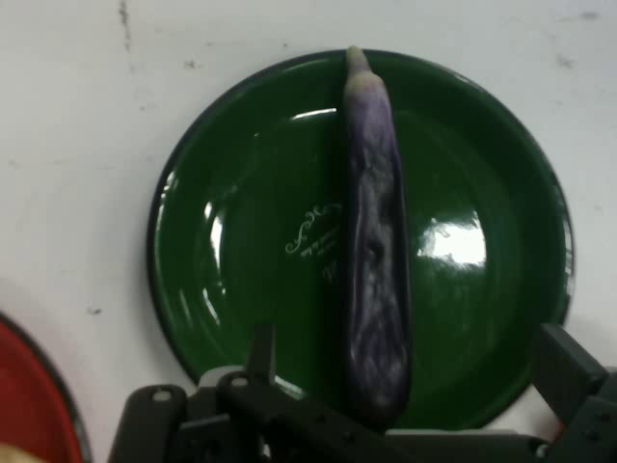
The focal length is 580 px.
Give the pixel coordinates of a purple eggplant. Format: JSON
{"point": [374, 242]}
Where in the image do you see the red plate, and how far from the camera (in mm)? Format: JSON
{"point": [30, 405], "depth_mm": 296}
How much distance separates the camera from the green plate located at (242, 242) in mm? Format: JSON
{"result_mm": 336}
